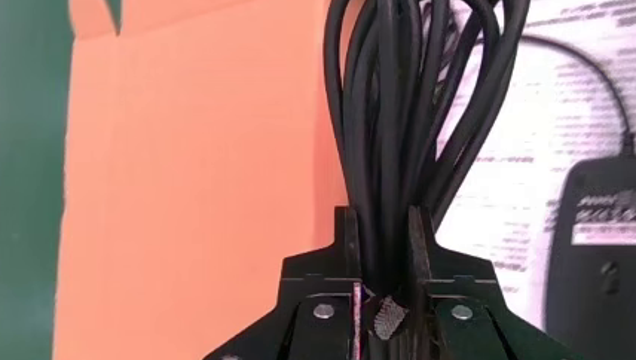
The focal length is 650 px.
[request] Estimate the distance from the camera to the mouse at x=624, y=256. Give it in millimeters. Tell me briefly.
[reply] About 223 mm from the camera.
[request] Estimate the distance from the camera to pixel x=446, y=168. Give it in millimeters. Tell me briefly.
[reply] About 162 mm from the camera.
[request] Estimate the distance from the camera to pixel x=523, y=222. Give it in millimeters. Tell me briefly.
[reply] About 279 mm from the camera.
